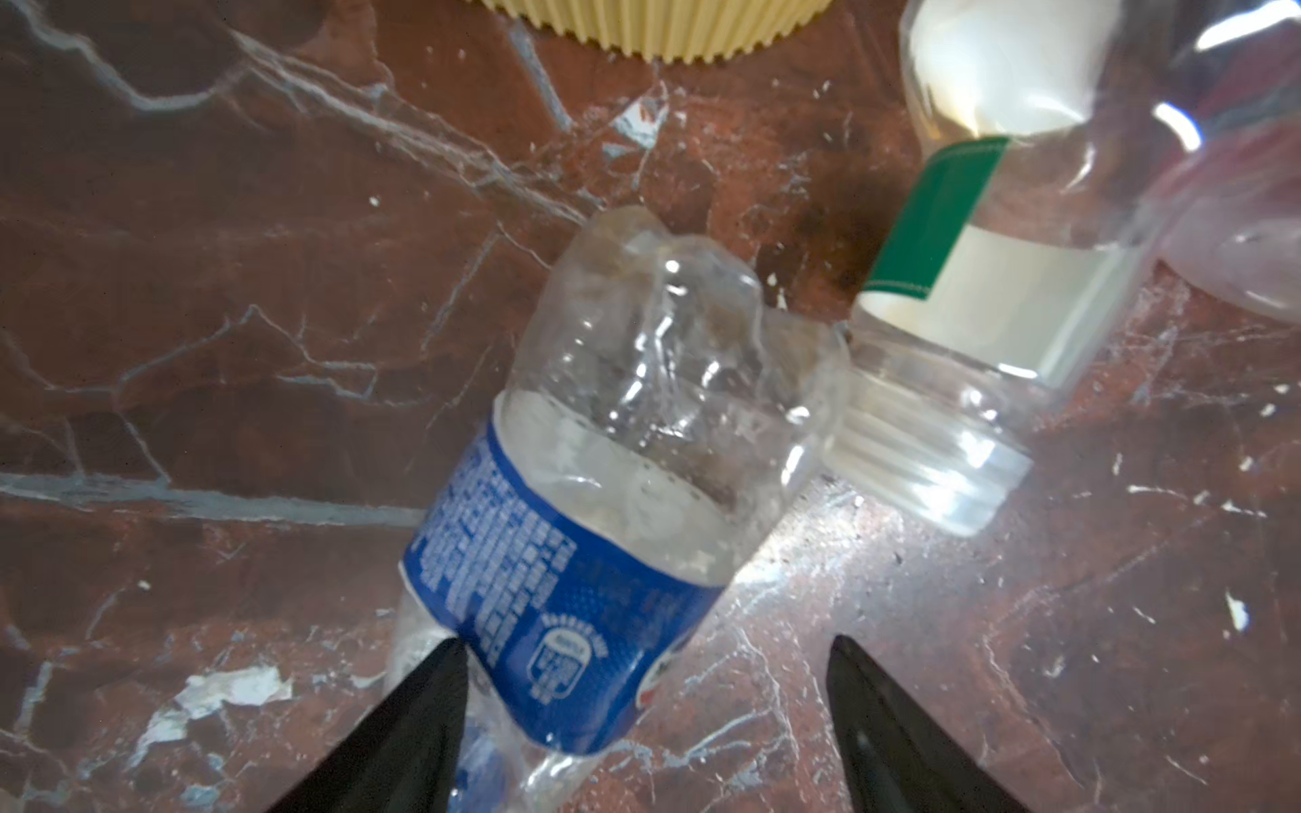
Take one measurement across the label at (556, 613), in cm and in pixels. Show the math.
Real size ≈ 5.1 cm
Endpoints: (425, 521), (655, 683)
Apparent size = √((655 − 425)² + (683 − 521)²) = 281 px
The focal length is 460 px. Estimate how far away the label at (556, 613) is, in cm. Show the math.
Depth = focal length × real size / apparent size = 460 × 5.1 / 281 = 8.3 cm
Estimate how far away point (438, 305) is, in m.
0.113
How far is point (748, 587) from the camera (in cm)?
13.0
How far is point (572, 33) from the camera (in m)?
0.103
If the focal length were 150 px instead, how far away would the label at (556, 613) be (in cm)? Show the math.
Depth = focal length × real size / apparent size = 150 × 5.1 / 281 = 2.7 cm
